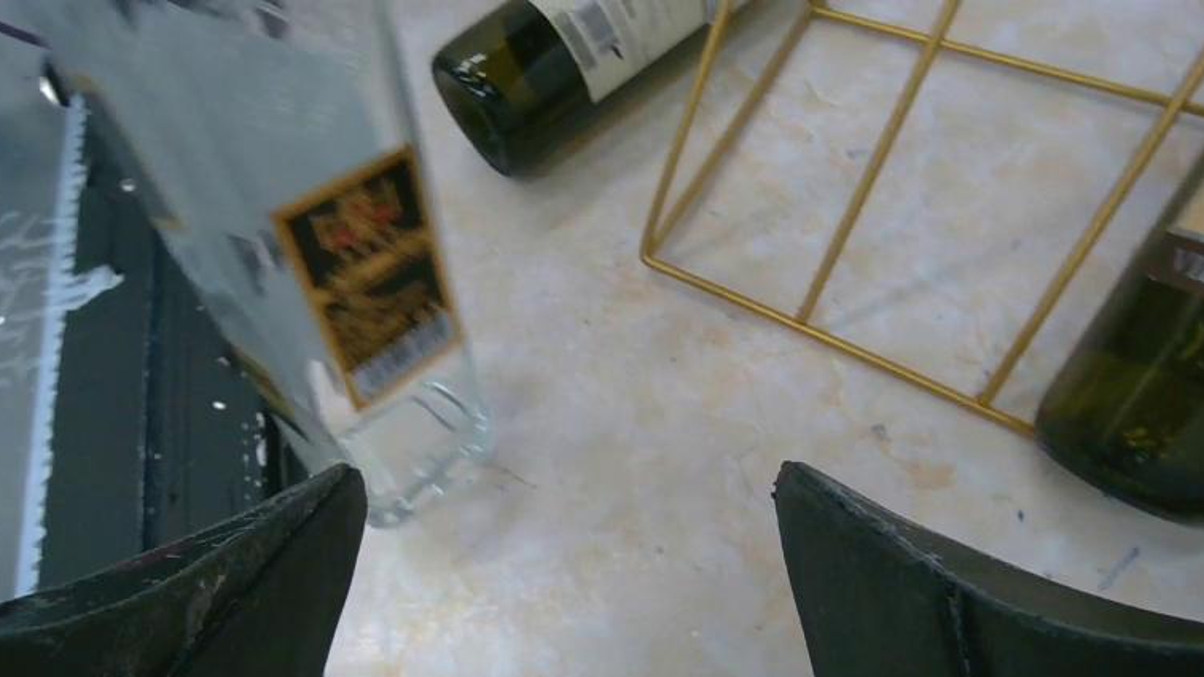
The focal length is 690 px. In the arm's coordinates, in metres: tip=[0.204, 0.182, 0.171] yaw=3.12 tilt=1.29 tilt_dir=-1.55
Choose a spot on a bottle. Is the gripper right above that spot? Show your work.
Bottle: pixel (1147, 422)
Going straight down, the gripper lands at: (619, 589)
Error right in the picture ≈ 0.185 m
Error up in the picture ≈ 0.043 m
Picture right, in the arm's axes = (cos(yaw), sin(yaw)) = (cos(3.12), sin(3.12)) = (-1.000, 0.022)
Picture up, in the arm's axes = (-sin(yaw), cos(yaw)) = (-0.022, -1.000)
Move = error right × picture right + error up × picture up = 0.185 × (-1.000, 0.022) + 0.043 × (-0.022, -1.000) = (-0.186, -0.039) m
Target = tip + move = (0.204, 0.182) + (-0.186, -0.039) = (0.018, 0.143) m
Distance to move = √((-0.186)² + (-0.039)²) = 0.190 m
Lined up (within 0.02 m)? 0.190 ≥ 0.02, so no
